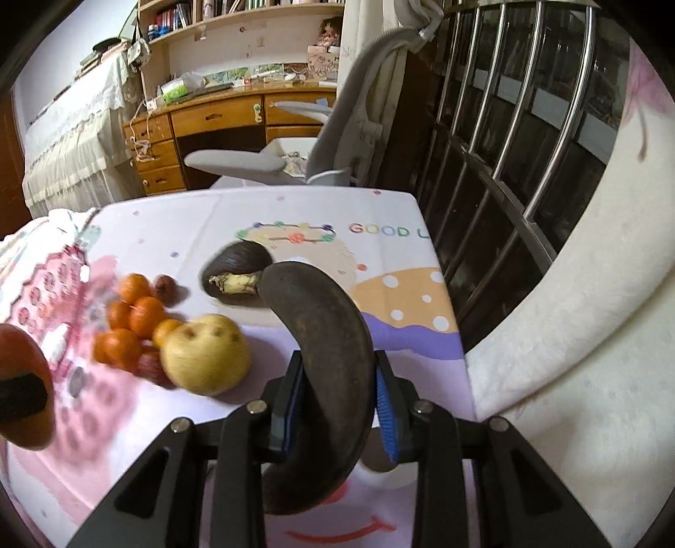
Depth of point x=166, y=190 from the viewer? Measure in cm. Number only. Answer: 117.6
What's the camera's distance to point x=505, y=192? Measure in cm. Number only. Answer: 33.7
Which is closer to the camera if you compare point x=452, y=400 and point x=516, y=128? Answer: point x=452, y=400
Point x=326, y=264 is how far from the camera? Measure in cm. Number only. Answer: 29.8
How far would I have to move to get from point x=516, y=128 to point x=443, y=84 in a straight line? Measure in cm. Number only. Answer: 39.8
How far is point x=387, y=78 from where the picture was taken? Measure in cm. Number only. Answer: 58.4
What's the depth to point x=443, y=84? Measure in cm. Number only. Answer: 50.9
